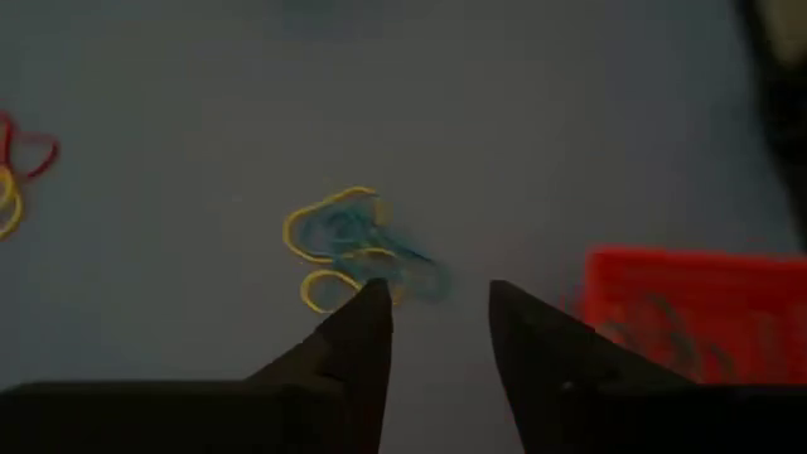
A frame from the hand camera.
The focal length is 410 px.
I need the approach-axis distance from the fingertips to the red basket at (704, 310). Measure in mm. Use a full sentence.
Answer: Projected onto the approach axis, the distance from the fingertips to the red basket at (704, 310) comes to 102 millimeters.
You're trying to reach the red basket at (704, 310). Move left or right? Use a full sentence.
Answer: To reach the red basket at (704, 310), the hand has to go right.
